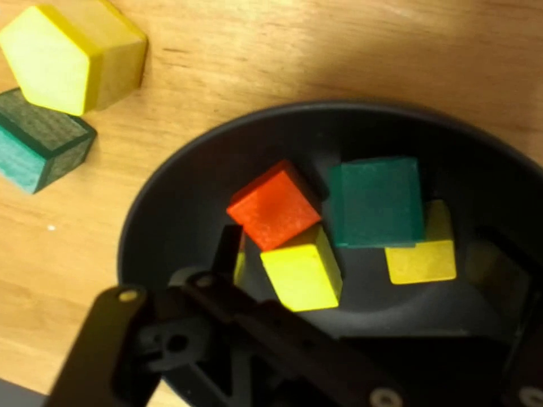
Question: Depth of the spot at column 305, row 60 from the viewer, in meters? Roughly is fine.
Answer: 0.17 meters

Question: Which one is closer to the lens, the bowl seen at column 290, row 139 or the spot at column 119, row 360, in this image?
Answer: the spot at column 119, row 360

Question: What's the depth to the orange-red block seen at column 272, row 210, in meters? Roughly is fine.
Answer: 0.17 meters

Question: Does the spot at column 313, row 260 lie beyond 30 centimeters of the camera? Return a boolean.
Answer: false

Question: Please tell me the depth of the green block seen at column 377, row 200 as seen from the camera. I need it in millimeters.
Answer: 154 millimeters

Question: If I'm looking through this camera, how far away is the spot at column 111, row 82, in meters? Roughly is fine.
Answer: 0.18 meters

